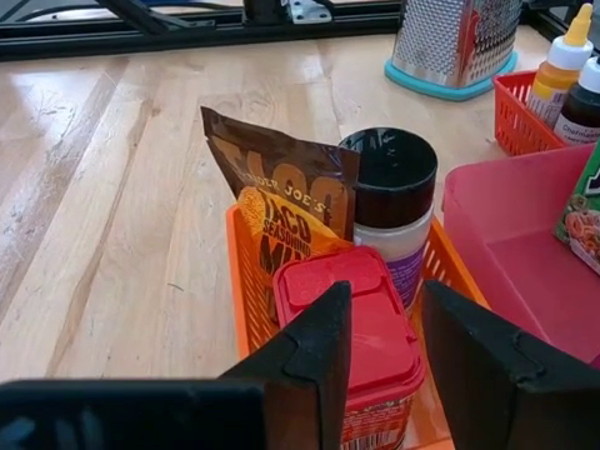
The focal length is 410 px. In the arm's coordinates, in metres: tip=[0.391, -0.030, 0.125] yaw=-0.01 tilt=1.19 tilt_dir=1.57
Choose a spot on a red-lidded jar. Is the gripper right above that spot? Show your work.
Red-lidded jar: at (376, 331)
Where the gripper would land: (380, 371)
Offset right in the image: about 0.000 m
Offset up in the image: about 0.015 m
Image right, in the arm's axes = (cos(yaw), sin(yaw)) = (cos(-0.01), sin(-0.01)) = (1.000, -0.010)
Image up, in the arm's axes = (-sin(yaw), cos(yaw)) = (0.010, 1.000)
Move = offset right * image right + offset up * image up = 0.000 * (1.000, -0.010) + 0.015 * (0.010, 1.000) = (0.000, 0.015) m
New position = tip + move = (0.391, -0.030) + (0.000, 0.015) = (0.391, -0.015) m
Distance to move = sqrt(0.000^2 + 0.015^2) = 0.015 m
Lined up (within 0.02 m)? 0.015 < 0.02, so yes
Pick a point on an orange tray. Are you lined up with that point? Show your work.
Orange tray: at (241, 281)
Where the gripper would land: (380, 371)
Offset right in the image: about -0.064 m
Offset up in the image: about 0.060 m
Image right, in the arm's axes = (cos(yaw), sin(yaw)) = (cos(-0.01), sin(-0.01)) = (1.000, -0.010)
Image up, in the arm's axes = (-sin(yaw), cos(yaw)) = (0.010, 1.000)
Move = offset right * image right + offset up * image up = -0.064 * (1.000, -0.010) + 0.060 * (0.010, 1.000) = (-0.063, 0.061) m
New position = tip + move = (0.391, -0.030) + (-0.063, 0.061) = (0.328, 0.031) m
Distance to move = sqrt((-0.063)^2 + 0.061^2) = 0.088 m
Lined up (within 0.02 m)? 0.088 >= 0.02, so no
